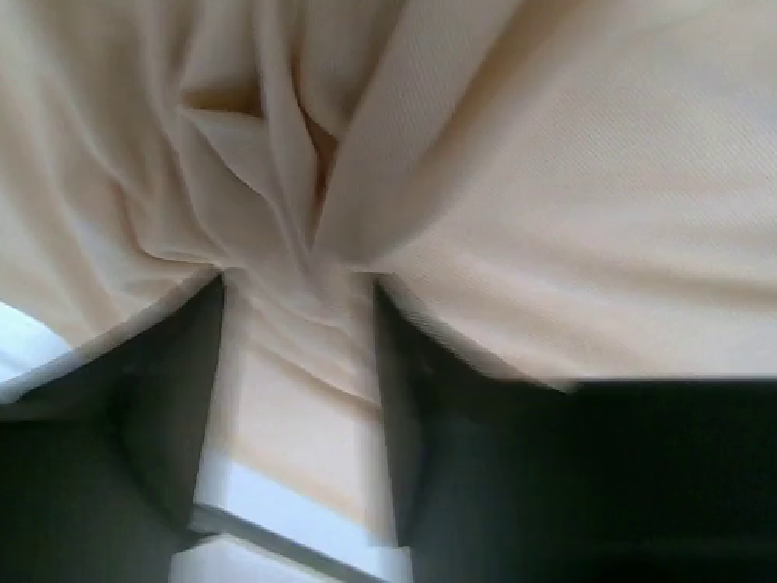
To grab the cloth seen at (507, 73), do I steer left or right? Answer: That's right.
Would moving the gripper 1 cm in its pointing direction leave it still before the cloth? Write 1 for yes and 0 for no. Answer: 1
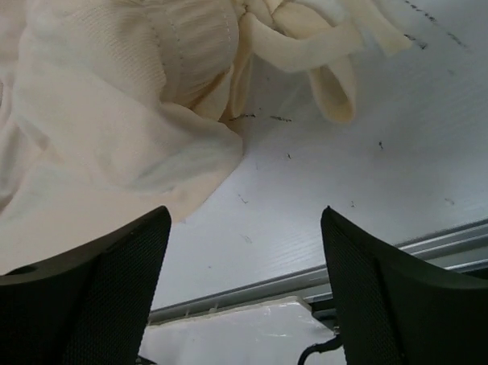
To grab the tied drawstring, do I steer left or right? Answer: That's right.
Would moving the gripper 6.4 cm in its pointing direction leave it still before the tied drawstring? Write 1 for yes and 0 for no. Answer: 0
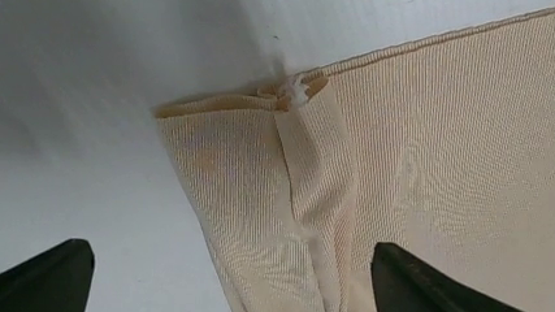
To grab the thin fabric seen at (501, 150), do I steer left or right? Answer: That's right.
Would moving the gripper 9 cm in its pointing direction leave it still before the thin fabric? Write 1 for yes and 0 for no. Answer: 0
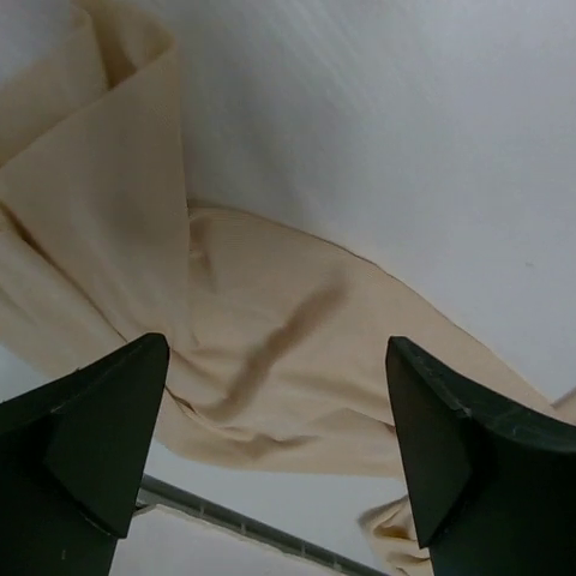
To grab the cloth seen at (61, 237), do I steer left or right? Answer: That's left.
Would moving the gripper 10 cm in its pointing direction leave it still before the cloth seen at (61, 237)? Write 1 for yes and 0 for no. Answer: 0
